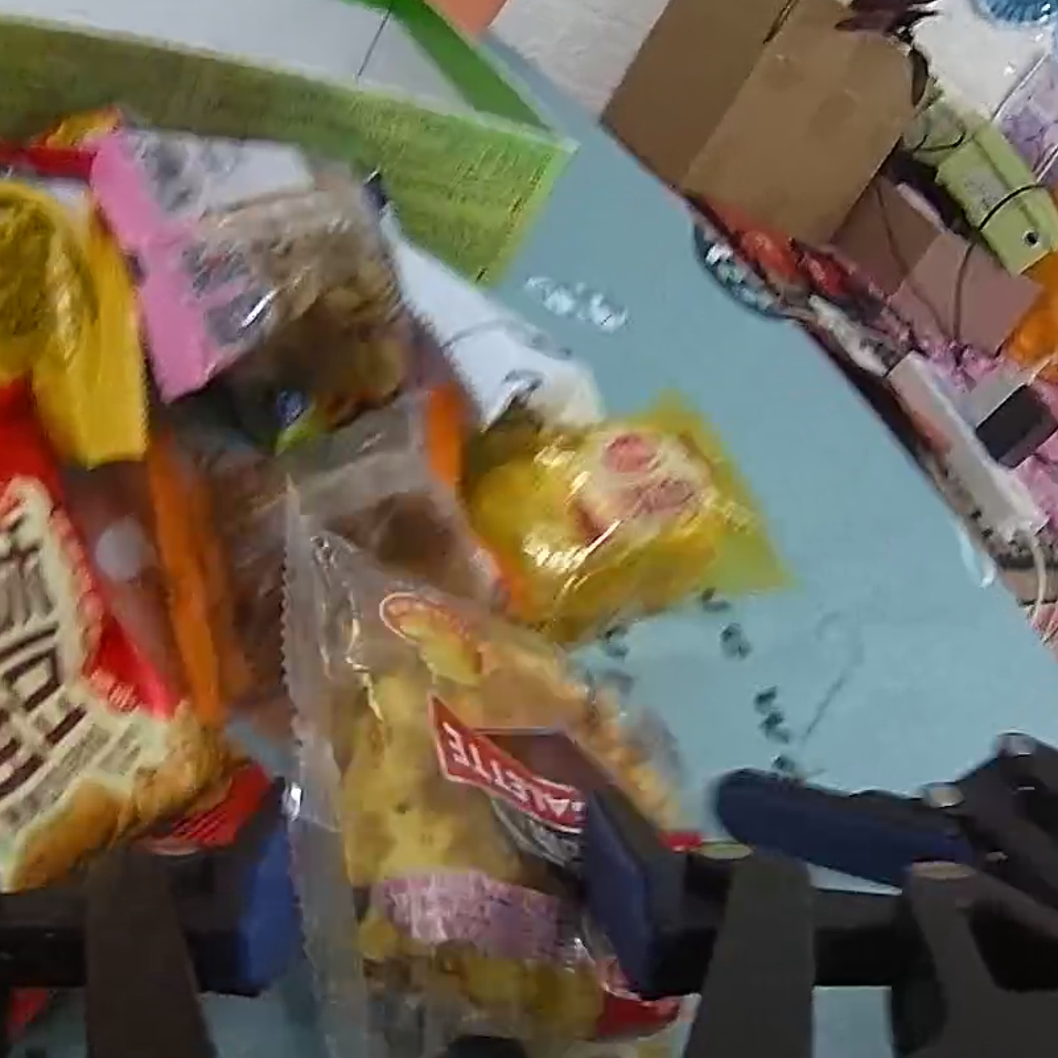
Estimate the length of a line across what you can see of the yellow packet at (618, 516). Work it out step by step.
True size ≈ 4.7 cm
Opposite edges: (593, 424), (646, 614)
Apparent size = √((646 - 593)² + (614 - 424)²) = 197 px
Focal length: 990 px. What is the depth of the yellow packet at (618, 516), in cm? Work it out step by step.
Distance from the camera = focal length × true size / apparent size = 990 × 4.7 / 197 = 23.6 cm
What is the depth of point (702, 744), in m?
0.243
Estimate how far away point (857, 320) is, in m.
0.834
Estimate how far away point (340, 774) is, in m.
0.124
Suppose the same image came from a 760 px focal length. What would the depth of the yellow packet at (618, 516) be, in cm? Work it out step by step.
Distance from the camera = focal length × true size / apparent size = 760 × 4.7 / 197 = 18.1 cm
